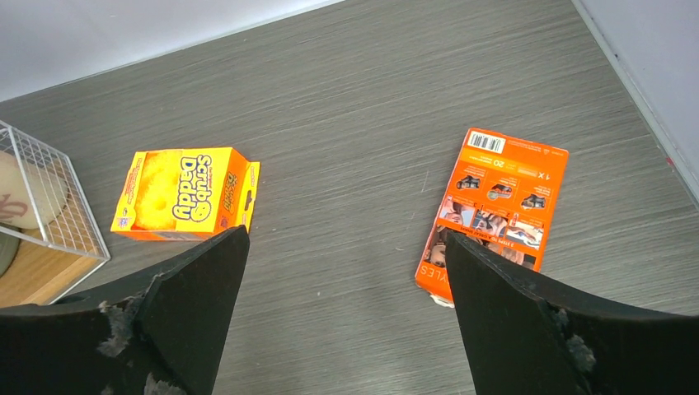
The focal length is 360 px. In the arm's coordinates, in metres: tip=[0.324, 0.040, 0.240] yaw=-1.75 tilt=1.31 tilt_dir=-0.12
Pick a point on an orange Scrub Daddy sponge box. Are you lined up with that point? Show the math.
Orange Scrub Daddy sponge box: pixel (190, 188)
Where the gripper would land if lowered straight down: (399, 308)
Gap right in the image ≈ -0.222 m
Gap up in the image ≈ 0.128 m
Image right, in the arm's axes = (cos(yaw), sin(yaw)) = (cos(-1.75), sin(-1.75)) = (-0.178, -0.984)
Image up, in the arm's axes = (-sin(yaw), cos(yaw)) = (0.984, -0.178)
Move = gap right * image right + gap up * image up = -0.222 * (-0.178, -0.984) + 0.128 * (0.984, -0.178) = (0.165, 0.196) m
Goal = tip + move = (0.324, 0.040) + (0.165, 0.196) = (0.489, 0.236) m
Length of the move = sqrt(0.165^2 + 0.196^2) = 0.256 m
Lined up (within 0.02 m)? 0.256 >= 0.02, so no
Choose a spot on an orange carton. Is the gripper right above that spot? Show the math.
Orange carton: pixel (499, 201)
Where the gripper would land if lowered straight down: (399, 308)
Gap right in the image ≈ 0.105 m
Gap up in the image ≈ 0.094 m
Image right, in the arm's axes = (cos(yaw), sin(yaw)) = (cos(-1.75), sin(-1.75)) = (-0.178, -0.984)
Image up, in the arm's axes = (-sin(yaw), cos(yaw)) = (0.984, -0.178)
Move = gap right * image right + gap up * image up = 0.105 * (-0.178, -0.984) + 0.094 * (0.984, -0.178) = (0.074, -0.120) m
Goal = tip + move = (0.324, 0.040) + (0.074, -0.120) = (0.398, -0.080) m
Length of the move = sqrt(0.074^2 + (-0.120)^2) = 0.141 m
Lined up (within 0.02 m)? 0.141 >= 0.02, so no
